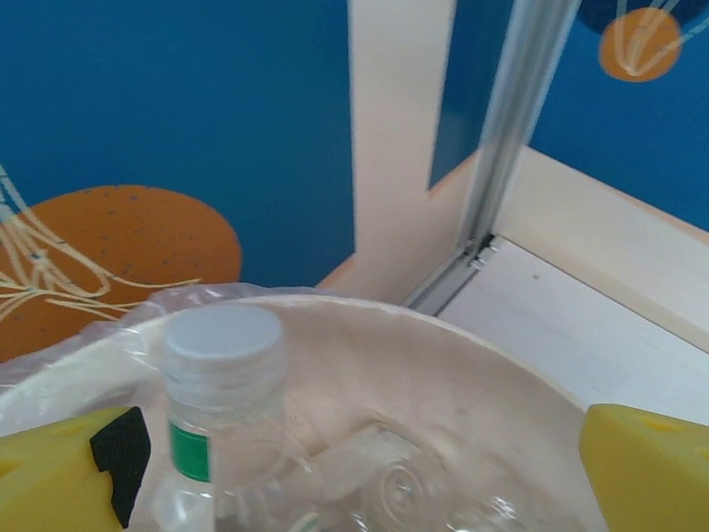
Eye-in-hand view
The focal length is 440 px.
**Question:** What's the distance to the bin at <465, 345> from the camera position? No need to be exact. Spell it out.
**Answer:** Sixteen centimetres

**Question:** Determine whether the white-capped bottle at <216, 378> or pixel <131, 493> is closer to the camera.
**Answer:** Pixel <131, 493>

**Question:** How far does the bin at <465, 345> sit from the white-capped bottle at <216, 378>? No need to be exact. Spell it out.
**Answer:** Nine centimetres

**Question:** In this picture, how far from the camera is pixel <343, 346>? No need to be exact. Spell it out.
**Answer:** Nineteen centimetres

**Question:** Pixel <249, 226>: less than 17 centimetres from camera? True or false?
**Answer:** False

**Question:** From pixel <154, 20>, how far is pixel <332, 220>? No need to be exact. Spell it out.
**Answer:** Nineteen centimetres

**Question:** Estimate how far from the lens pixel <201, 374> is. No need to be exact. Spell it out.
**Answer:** Thirteen centimetres

